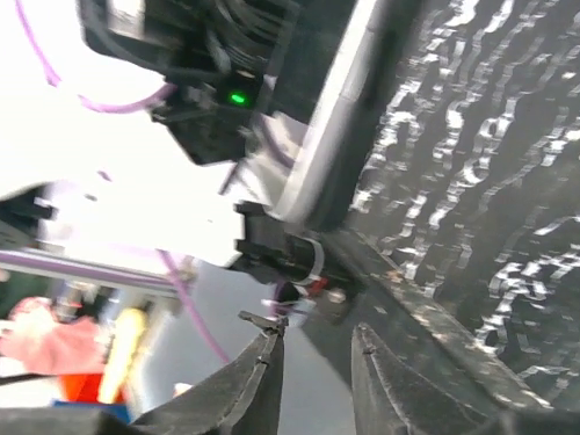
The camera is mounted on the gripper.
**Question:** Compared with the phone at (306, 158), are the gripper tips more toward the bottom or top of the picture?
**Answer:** The gripper tips are closer to the bottom edge than the phone at (306, 158).

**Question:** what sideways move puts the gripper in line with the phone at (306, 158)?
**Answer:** Close to 0.3 cm left.

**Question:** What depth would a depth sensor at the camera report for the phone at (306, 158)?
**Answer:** The phone at (306, 158) sits about 13.9 cm away.

